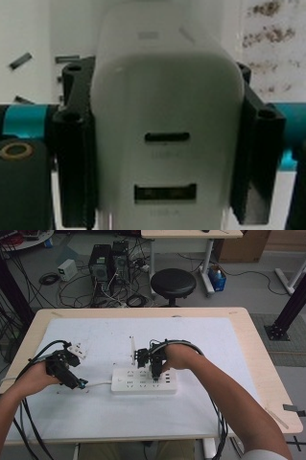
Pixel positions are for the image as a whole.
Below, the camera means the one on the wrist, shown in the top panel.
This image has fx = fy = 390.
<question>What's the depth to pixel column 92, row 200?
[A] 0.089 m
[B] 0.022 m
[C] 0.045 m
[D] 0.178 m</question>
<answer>A</answer>
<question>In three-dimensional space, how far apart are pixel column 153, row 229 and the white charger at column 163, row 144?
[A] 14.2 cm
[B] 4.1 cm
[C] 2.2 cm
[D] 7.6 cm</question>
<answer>C</answer>
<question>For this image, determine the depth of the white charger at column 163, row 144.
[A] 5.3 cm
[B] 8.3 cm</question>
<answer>B</answer>
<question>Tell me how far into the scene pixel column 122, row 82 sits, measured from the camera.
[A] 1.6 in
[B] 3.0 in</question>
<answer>B</answer>
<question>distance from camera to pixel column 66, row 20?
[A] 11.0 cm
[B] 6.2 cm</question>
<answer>A</answer>
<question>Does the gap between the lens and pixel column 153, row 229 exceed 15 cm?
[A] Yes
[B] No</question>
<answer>B</answer>
